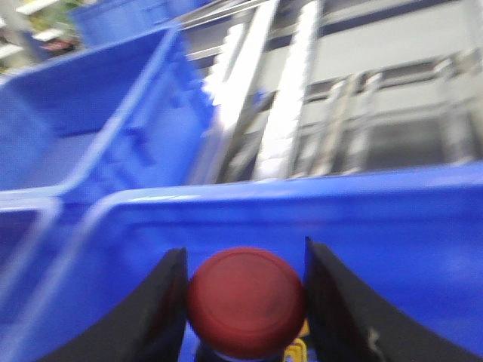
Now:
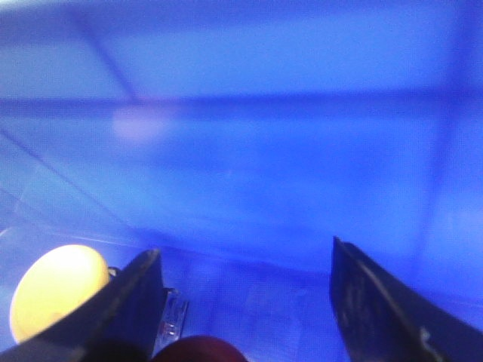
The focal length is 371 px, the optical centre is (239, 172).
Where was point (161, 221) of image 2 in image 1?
hidden
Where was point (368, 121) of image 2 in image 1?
[436, 224]
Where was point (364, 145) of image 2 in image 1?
[435, 231]
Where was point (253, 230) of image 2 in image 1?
[375, 272]
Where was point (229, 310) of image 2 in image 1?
hidden
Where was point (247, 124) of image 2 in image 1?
[387, 226]
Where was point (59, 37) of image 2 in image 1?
[323, 203]
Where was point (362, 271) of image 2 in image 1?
on the gripper
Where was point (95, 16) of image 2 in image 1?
[342, 198]
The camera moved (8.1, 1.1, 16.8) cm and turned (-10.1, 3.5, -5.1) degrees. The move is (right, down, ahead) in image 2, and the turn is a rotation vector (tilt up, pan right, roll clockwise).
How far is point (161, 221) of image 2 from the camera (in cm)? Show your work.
In image 1: hidden, so can't triangulate
Depth ≈ 17.5 cm
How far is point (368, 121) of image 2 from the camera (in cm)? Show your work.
In image 1: (436, 224)
Lens distortion: small
Without the rotation = (436, 224) rotated by (10.1, -3.5, 5.1) degrees = (403, 173)
Shift in y = 173 - 121 = 52 px
Pixels from centre = 173 - 172 = 1 px
Depth = (focal length × move down - pixels from centre × move ahead) / shift = (371 × 1.1 - 1 × 16.8) / 52 = (408.1 - 16.8) / 52 = 391.3 / 52 = 7.5 cm
